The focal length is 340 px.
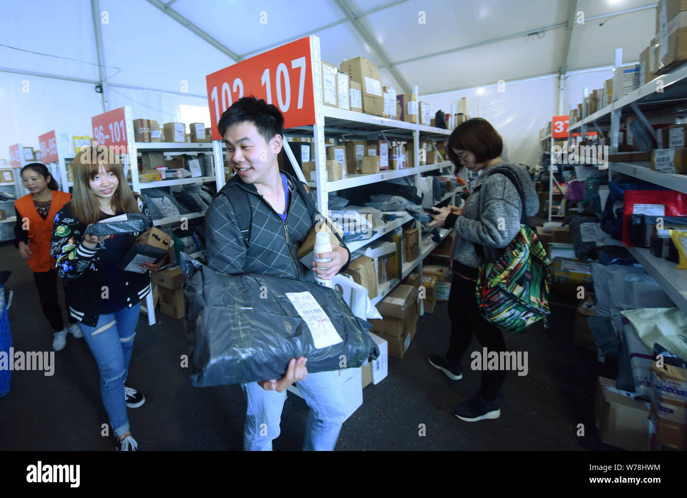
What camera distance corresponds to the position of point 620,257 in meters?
2.43

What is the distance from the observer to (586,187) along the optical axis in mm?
3287

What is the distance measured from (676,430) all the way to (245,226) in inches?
73.2

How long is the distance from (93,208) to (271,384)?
1.26m

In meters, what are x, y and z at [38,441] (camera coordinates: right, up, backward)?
(-1.71, -1.07, -1.90)

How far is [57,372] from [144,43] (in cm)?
796

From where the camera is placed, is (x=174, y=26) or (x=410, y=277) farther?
(x=174, y=26)

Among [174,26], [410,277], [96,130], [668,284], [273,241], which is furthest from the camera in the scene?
[174,26]

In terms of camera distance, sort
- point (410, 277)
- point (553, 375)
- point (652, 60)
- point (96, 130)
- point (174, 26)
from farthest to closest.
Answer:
point (174, 26) → point (96, 130) → point (410, 277) → point (553, 375) → point (652, 60)

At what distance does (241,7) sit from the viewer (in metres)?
7.30

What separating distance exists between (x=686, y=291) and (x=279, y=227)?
5.21ft

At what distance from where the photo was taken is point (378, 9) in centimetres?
700

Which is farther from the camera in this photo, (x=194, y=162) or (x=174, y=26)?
(x=174, y=26)

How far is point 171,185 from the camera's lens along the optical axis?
3.75 meters

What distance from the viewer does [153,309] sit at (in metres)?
3.28

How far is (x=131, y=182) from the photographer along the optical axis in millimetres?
3248

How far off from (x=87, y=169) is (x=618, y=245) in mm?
3354

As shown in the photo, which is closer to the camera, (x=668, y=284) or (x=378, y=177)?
(x=668, y=284)

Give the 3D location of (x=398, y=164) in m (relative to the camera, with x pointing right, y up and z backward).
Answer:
(0.47, 0.72, -2.90)

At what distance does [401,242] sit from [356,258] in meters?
0.70

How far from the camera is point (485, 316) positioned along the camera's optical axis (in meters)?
1.68

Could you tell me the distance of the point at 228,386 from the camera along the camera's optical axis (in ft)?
7.70

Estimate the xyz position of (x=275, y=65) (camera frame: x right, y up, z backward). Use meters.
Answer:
(-0.36, 0.97, -1.79)
